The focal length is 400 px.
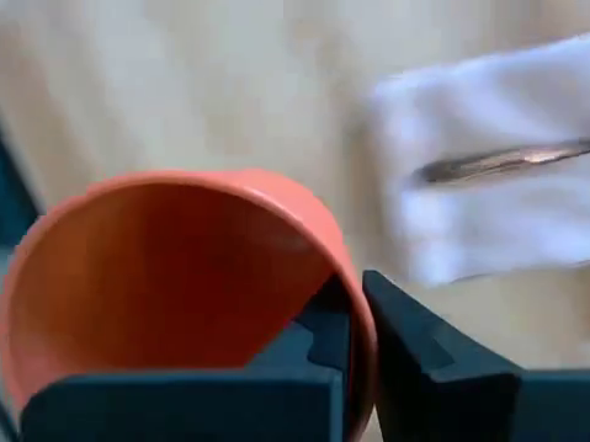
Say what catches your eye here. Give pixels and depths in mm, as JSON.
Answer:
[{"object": "fork", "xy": [557, 150], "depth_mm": 206}]

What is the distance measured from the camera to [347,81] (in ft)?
0.736

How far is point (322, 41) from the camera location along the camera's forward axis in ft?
0.730

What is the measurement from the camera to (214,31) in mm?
236

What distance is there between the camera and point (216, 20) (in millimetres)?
234

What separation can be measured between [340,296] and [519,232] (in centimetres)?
18.0

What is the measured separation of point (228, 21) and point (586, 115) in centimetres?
20.3

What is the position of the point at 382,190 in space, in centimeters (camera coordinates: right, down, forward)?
(5.2, -1.8, 23.3)

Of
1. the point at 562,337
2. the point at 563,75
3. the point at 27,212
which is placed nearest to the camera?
the point at 563,75

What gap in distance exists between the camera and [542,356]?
23.5cm

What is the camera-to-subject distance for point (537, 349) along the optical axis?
0.768 ft

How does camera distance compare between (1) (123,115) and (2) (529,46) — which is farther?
(1) (123,115)

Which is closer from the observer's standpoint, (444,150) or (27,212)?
(444,150)

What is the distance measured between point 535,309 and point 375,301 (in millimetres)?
196

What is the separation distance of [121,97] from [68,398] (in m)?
0.258

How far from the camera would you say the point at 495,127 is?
0.211 meters

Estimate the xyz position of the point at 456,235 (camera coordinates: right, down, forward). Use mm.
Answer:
(95, 9, 229)

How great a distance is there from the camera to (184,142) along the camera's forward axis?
0.840ft
